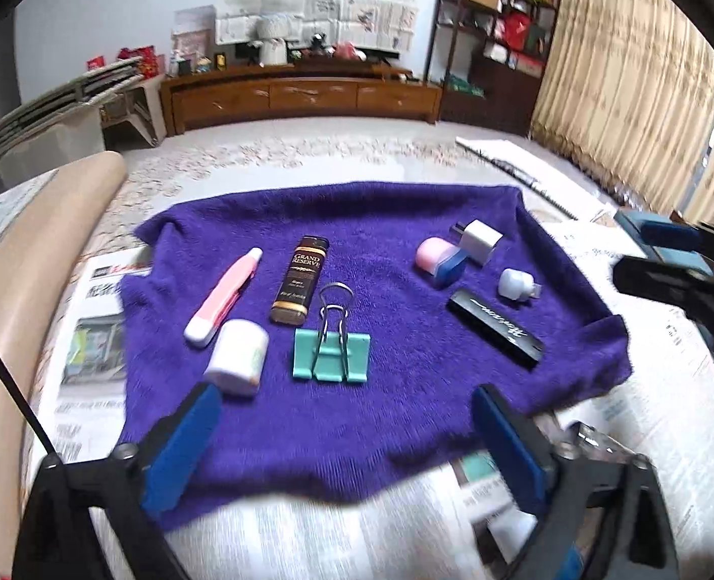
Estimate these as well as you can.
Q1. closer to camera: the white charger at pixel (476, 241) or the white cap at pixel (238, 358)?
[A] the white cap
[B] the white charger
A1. [A] the white cap

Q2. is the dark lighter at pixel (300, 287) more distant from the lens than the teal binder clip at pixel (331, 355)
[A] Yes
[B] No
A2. [A] Yes

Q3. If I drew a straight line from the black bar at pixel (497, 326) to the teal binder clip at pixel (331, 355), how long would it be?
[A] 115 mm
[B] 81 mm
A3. [A] 115 mm

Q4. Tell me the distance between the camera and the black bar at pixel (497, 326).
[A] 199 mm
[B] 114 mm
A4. [A] 199 mm

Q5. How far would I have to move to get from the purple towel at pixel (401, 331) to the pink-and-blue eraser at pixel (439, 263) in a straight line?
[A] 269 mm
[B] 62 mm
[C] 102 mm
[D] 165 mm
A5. [B] 62 mm

